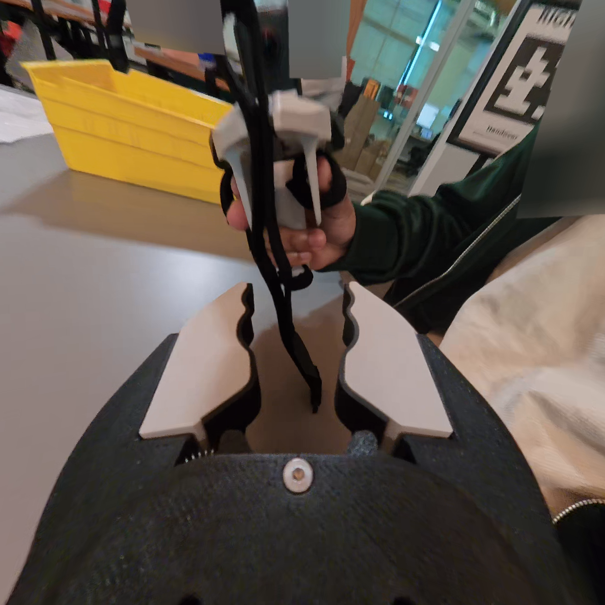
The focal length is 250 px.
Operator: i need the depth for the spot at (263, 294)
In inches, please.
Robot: 10.9
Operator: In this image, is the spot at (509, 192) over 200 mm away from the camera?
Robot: yes
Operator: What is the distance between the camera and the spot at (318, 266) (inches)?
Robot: 10.3
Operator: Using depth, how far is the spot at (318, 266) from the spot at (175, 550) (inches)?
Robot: 9.3
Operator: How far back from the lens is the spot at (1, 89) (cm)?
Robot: 45.5
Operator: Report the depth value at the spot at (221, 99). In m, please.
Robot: 1.410
